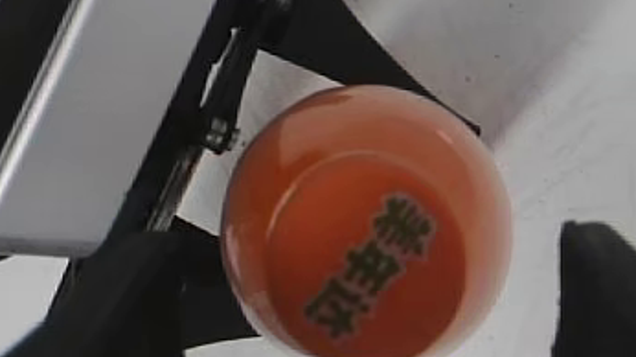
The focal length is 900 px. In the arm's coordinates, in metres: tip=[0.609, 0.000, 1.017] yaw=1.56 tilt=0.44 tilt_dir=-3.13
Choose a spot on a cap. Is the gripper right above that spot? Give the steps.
Cap: pixel (368, 254)
Spot straight below the gripper: (371, 274)
Error right in the image ≈ 0.000 m
Error up in the image ≈ 0.003 m
Image right, in the arm's axes = (cos(yaw), sin(yaw)) = (cos(1.56), sin(1.56)) = (0.011, 1.000)
Image up, in the arm's axes = (-sin(yaw), cos(yaw)) = (-1.000, 0.011)
Move = error right * image right + error up * image up = 0.000 * (0.011, 1.000) + 0.003 * (-1.000, 0.011) = (-0.003, 0.000) m
Goal = tip + move = (0.609, 0.000) + (-0.003, 0.000) = (0.606, 0.000) m
Length of the move = sqrt((-0.003)^2 + 0.000^2) = 0.003 m
Lined up (within 0.02 m)? 0.003 < 0.02, so yes
